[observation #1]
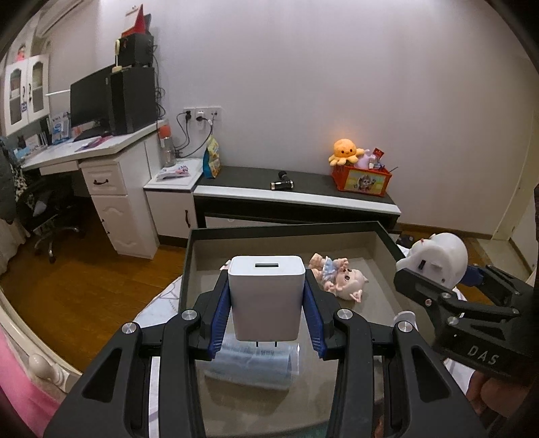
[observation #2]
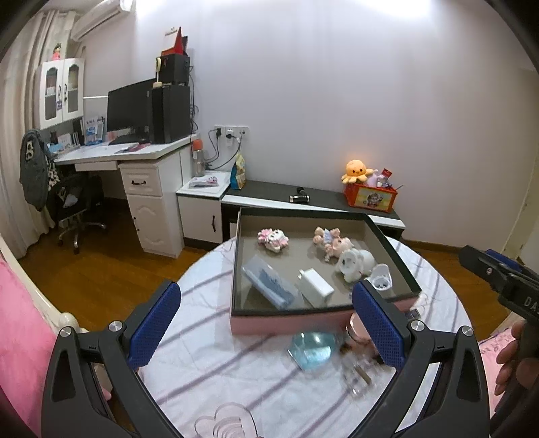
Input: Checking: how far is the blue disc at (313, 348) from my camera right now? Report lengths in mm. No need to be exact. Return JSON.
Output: {"result_mm": 221}
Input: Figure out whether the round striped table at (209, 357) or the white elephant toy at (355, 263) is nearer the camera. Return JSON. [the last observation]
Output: {"result": "round striped table"}
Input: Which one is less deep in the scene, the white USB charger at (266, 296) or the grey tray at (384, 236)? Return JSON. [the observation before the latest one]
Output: {"result": "white USB charger"}
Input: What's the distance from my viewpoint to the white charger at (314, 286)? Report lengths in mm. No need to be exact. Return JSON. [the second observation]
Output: {"result_mm": 268}
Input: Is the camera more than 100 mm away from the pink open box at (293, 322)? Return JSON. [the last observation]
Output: {"result": true}
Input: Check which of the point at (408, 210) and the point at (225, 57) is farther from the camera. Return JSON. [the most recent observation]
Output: {"result": "point at (408, 210)"}
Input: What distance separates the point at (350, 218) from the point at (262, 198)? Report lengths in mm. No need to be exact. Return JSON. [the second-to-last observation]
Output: {"result_mm": 490}
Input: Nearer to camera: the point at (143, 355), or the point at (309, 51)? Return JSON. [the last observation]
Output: {"result": "point at (143, 355)"}
